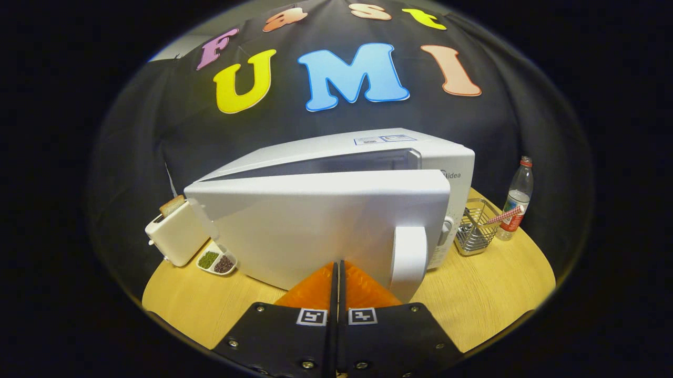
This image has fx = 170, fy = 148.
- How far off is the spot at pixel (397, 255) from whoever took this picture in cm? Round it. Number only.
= 11
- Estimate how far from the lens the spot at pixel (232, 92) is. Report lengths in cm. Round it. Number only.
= 45
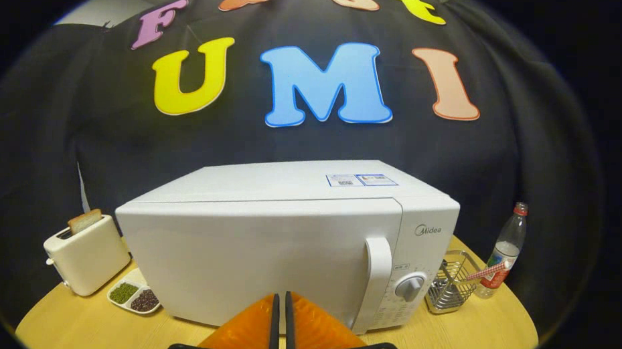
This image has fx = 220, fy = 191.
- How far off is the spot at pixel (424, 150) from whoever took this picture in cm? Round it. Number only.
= 56
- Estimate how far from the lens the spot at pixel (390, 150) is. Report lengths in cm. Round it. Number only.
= 58
